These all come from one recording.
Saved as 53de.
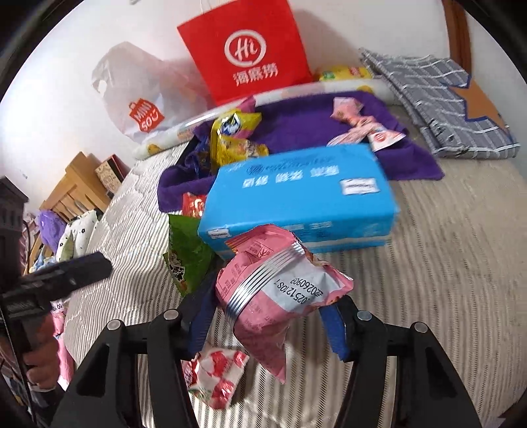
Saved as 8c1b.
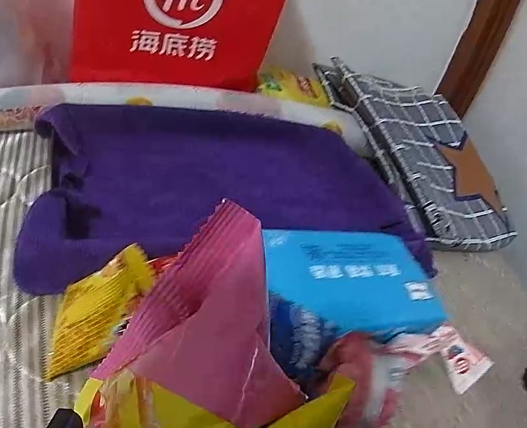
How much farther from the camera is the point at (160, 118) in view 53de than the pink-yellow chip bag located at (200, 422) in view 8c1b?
31.4 cm
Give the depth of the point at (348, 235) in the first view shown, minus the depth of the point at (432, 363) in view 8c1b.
-16.5 cm
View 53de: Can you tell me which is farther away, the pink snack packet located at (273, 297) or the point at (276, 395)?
the point at (276, 395)
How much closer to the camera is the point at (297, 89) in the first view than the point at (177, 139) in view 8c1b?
9.7 cm
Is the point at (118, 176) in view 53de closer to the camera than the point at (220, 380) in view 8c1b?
no
